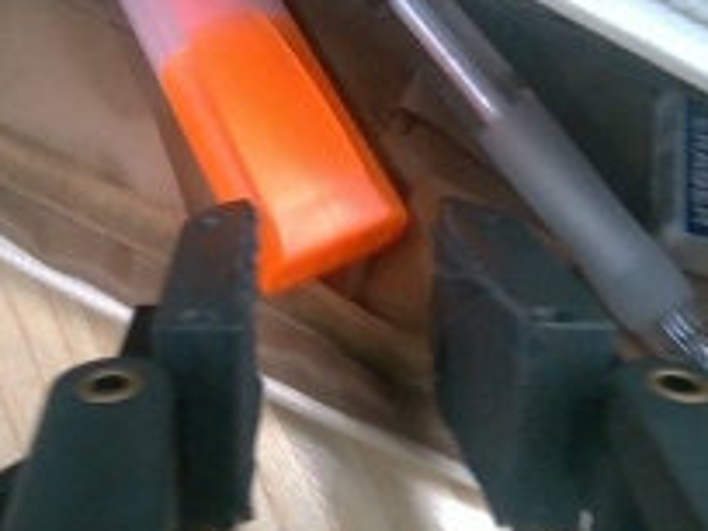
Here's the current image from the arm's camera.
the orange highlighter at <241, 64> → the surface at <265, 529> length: 7.0 centimetres
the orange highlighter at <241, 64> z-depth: 11.3 centimetres
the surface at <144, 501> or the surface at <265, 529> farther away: the surface at <265, 529>
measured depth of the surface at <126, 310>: 12.2 centimetres
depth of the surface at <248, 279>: 8.0 centimetres
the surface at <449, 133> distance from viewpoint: 12.9 centimetres
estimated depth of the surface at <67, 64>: 13.0 centimetres
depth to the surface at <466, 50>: 12.8 centimetres
